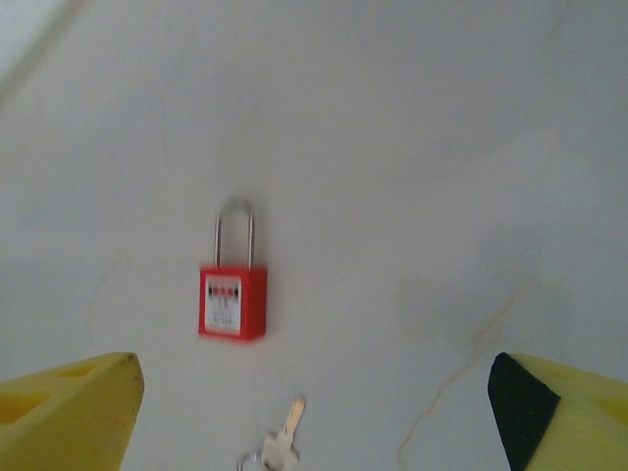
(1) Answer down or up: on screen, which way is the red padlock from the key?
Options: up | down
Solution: up
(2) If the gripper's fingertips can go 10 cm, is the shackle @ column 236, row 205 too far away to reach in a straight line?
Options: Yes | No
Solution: Yes
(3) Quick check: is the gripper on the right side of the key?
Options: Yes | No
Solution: Yes
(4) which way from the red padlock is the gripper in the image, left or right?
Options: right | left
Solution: right
